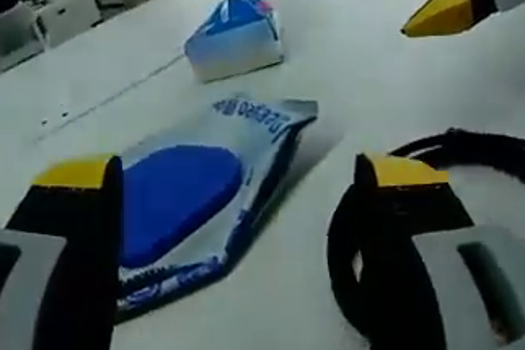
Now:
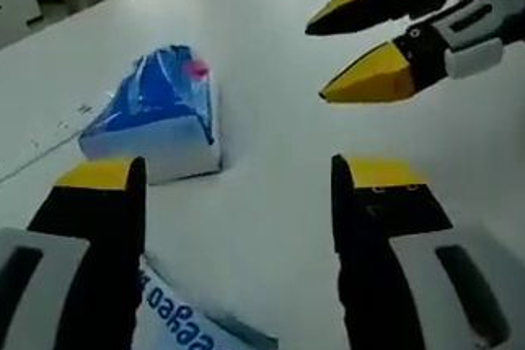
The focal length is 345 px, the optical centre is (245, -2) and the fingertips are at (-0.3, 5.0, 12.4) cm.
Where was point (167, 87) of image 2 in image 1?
[248, 7]
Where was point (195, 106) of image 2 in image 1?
[267, 16]
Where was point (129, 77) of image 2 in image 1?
[220, 8]
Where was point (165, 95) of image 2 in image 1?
[248, 11]
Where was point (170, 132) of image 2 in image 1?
[249, 35]
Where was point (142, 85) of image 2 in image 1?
[230, 7]
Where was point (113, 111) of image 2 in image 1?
[210, 23]
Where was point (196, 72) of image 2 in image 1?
[265, 8]
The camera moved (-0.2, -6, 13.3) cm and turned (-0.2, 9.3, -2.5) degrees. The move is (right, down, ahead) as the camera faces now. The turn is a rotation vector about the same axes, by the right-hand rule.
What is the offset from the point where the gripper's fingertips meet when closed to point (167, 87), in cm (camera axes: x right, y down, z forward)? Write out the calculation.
In image 1: (248, 7)
Lens distortion: small
With the camera's turn undone = (248, 7) rotated by (0.2, -9.3, 2.5) degrees = (191, 5)
Shift in y = 5 - 87 = -82 px
Pixels from centre = 5 - (-2) = 7 px
Depth = (focal length * move down - pixels from centre * move ahead) / shift = (345 * (-6) - 7 * 13.3) / (-82) = (-2070 - 93.1) / (-82) = -2163.1 / (-82) = 26.4 cm
Right of the camera ~ -6.2 cm
Down from the camera ~ 7.1 cm
Offset = (right, down, depth) - fingertips = (-6.2, 7.1, 26.4) - (-0.3, 5.0, 12.4) = (-5.9, 2.1, 14.0) cm
Between the fingers? no
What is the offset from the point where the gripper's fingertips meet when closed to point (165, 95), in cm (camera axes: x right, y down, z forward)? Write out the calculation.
In image 1: (248, 11)
Lens distortion: small
With the camera's turn undone = (248, 11) rotated by (0.2, -9.3, 2.5) degrees = (191, 9)
Shift in y = 9 - 95 = -86 px
Pixels from centre = 9 - (-2) = 11 px
Depth = (focal length * move down - pixels from centre * move ahead) / shift = (345 * (-6) - 11 * 13.3) / (-86) = (-2070 - 146.3) / (-86) = -2216.3 / (-86) = 25.8 cm
Right of the camera ~ -6.3 cm
Down from the camera ~ 7.6 cm
Offset = (right, down, depth) - fingertips = (-6.3, 7.6, 25.8) - (-0.3, 5.0, 12.4) = (-6.0, 2.6, 13.4) cm
Between the fingers? no
